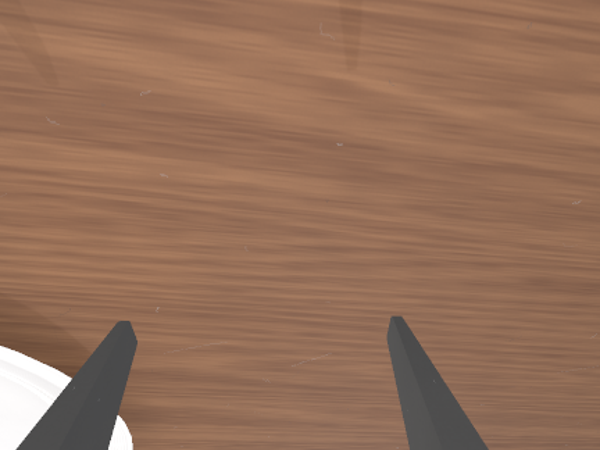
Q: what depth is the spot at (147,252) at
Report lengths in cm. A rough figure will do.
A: The z-distance from the camera to the spot at (147,252) is 17 cm.
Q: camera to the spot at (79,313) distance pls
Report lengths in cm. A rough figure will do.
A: In this image, the depth of the spot at (79,313) is roughly 20 cm.
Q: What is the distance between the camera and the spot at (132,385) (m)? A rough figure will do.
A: In this image, the depth of the spot at (132,385) is roughly 0.24 m.
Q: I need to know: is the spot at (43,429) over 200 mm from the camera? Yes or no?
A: No.
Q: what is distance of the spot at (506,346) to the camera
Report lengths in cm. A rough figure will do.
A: The range from the camera to the spot at (506,346) is 23 cm.
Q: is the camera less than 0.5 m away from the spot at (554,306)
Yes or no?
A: Yes.
